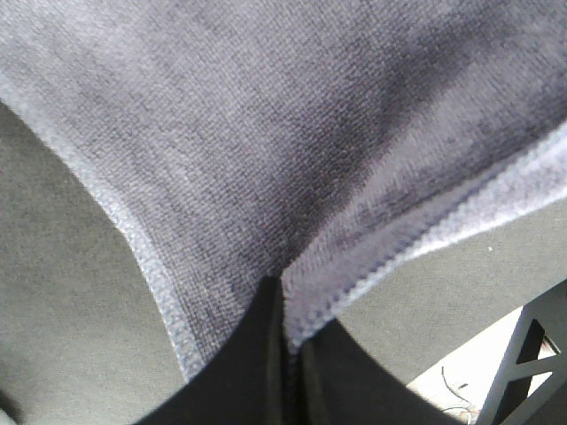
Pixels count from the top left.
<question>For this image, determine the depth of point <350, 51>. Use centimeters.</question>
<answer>14.7</answer>
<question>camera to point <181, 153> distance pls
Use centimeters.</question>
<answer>15.4</answer>
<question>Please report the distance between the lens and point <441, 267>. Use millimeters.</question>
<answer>208</answer>
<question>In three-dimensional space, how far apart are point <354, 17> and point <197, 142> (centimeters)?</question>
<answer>6.7</answer>
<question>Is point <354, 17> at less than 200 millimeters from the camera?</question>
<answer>yes</answer>
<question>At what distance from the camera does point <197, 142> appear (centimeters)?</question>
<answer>15.4</answer>
